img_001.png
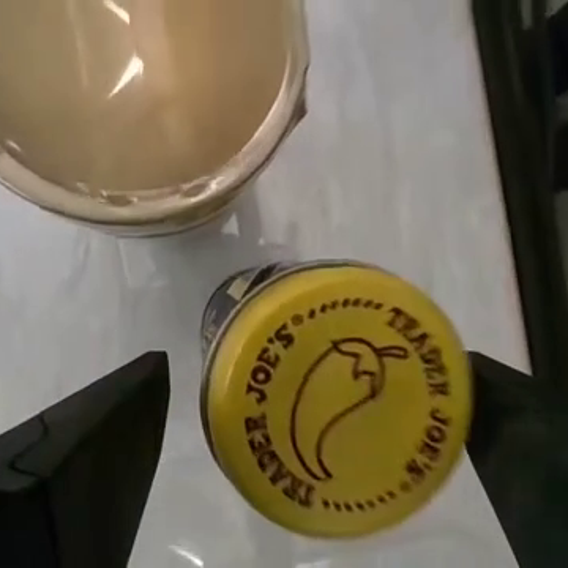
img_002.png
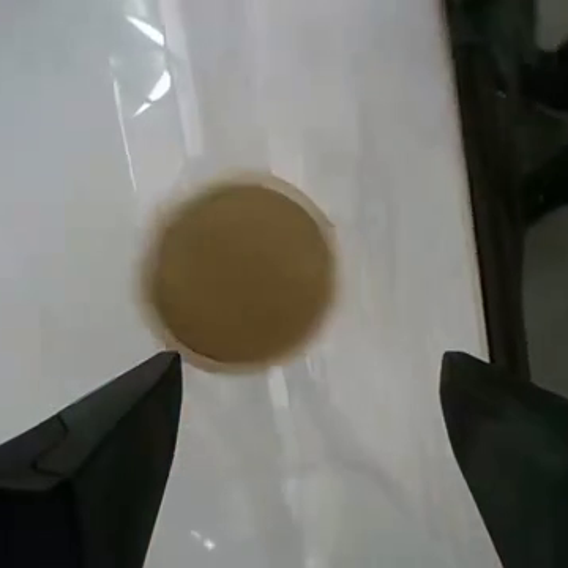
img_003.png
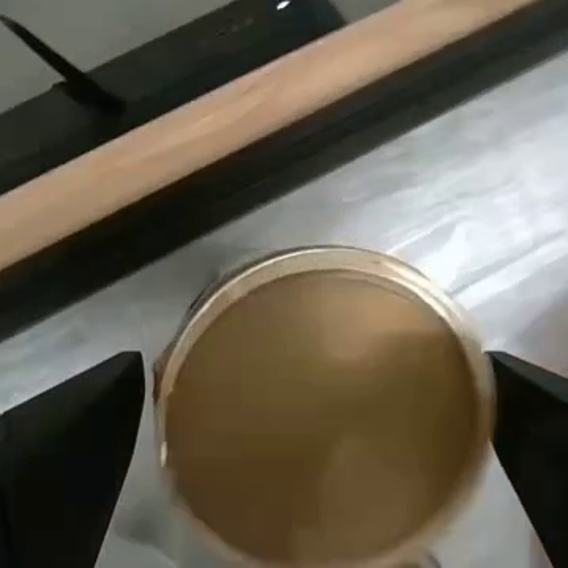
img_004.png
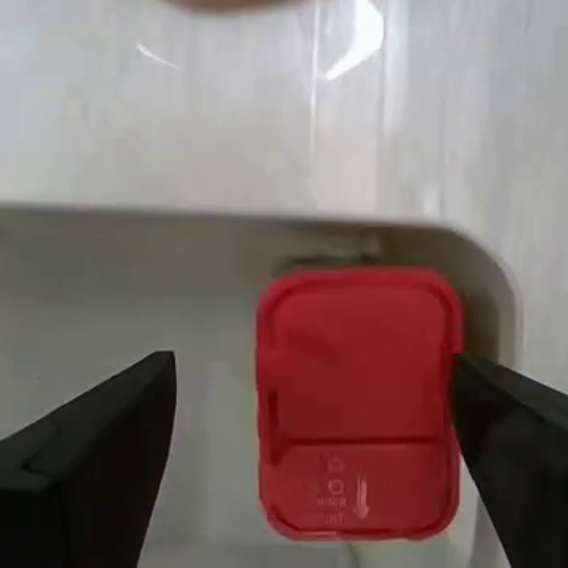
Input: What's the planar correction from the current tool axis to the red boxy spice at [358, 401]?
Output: Slide 0.9 centimeters right and 0.5 centimeters down.
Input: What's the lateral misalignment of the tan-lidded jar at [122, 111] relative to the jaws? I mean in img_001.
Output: That's 3.4 centimeters left.
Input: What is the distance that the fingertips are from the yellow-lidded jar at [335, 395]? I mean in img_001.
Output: Distance is 2.7 centimeters.
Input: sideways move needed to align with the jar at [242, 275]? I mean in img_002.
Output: My estimate is 1.8 centimeters left.
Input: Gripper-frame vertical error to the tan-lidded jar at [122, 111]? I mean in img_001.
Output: Just 5.4 centimeters up.
